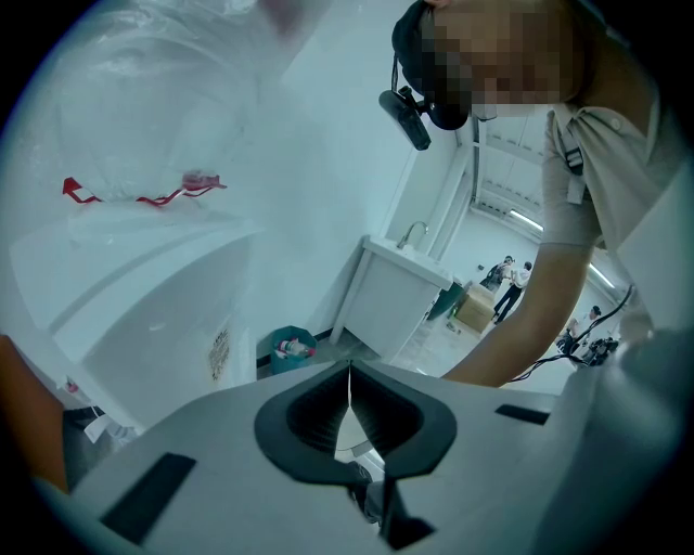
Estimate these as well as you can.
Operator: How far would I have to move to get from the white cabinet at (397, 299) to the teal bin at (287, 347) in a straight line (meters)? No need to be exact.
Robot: Estimated: 0.63 m.
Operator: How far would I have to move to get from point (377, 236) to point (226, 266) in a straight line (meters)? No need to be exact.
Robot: Estimated: 0.99 m.
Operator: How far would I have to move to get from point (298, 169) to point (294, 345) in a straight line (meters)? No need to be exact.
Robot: Estimated: 0.74 m.
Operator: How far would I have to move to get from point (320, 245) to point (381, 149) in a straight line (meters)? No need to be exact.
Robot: Estimated: 0.58 m.
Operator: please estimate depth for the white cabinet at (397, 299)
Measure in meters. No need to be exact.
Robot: 0.90 m or so.
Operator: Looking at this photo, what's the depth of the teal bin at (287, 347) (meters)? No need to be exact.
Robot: Depth: 0.72 m.
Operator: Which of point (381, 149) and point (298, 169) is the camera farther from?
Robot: Point (381, 149) is more distant.
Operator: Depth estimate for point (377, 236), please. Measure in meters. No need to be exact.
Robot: The depth is 1.06 m.
